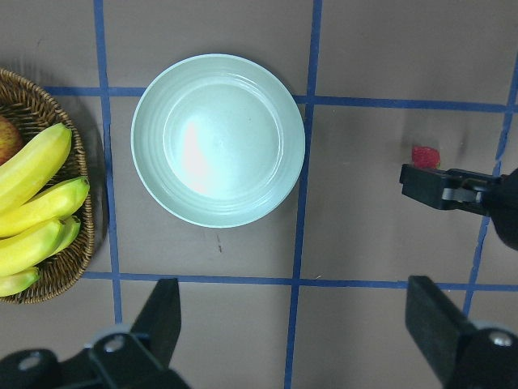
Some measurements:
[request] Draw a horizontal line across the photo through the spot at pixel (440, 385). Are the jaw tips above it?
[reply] Yep.
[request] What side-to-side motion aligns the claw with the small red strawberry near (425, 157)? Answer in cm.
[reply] Right by 16.6cm.
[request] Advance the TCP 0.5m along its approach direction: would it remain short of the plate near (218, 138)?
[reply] Nope.
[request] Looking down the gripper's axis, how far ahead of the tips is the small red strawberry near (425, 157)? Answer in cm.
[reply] 29.2cm.
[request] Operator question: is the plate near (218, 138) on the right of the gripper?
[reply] Nope.
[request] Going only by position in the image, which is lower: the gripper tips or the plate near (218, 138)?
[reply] The gripper tips.
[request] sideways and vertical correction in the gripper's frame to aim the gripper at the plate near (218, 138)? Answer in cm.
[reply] Left by 7.3cm; up by 4.3cm.
